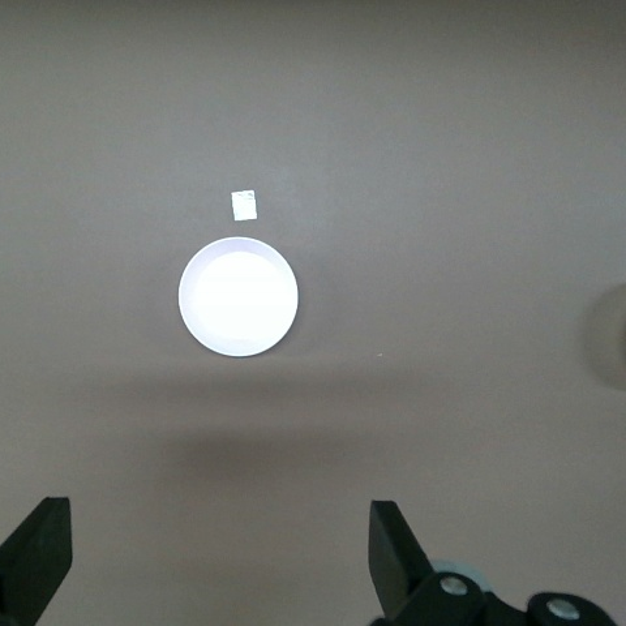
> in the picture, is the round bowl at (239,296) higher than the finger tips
Yes.
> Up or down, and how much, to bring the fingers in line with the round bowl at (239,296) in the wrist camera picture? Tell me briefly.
52 mm up.
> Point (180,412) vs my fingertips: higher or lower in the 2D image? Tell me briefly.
In the 2D image, point (180,412) appears higher than the fingertips.
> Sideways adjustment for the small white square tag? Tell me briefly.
Probably 2 mm right.
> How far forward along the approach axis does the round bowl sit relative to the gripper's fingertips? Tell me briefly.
About 384 mm along the axis.
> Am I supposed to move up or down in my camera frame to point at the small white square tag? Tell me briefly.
Up in the wrist-cam view.
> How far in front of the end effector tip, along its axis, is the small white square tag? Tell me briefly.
383 mm more.
